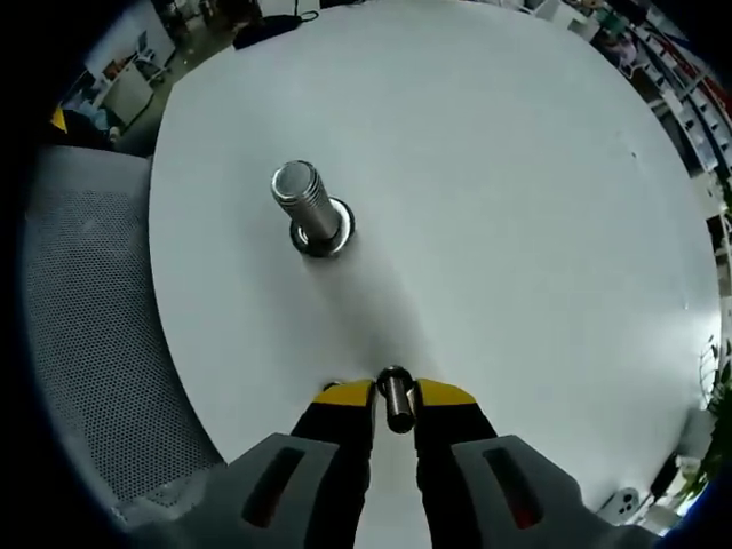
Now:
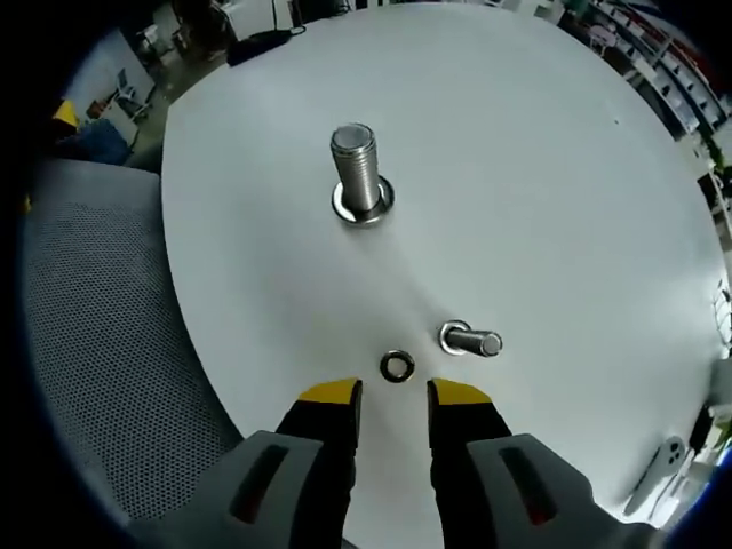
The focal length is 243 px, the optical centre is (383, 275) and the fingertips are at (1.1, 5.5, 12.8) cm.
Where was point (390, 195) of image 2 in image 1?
[351, 225]
